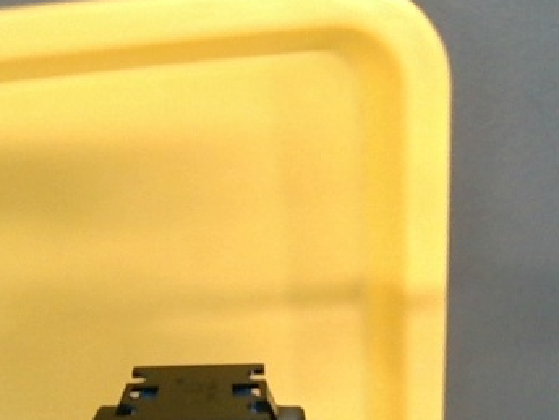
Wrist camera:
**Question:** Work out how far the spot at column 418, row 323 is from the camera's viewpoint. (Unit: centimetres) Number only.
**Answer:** 23.4

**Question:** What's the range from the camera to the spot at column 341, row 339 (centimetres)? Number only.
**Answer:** 25.7

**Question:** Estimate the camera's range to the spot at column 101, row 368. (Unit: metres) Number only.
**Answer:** 0.248

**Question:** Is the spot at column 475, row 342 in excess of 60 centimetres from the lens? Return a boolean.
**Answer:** False

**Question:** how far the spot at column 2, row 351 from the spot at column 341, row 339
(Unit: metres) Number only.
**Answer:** 0.137

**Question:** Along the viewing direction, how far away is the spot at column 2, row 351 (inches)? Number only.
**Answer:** 9.5

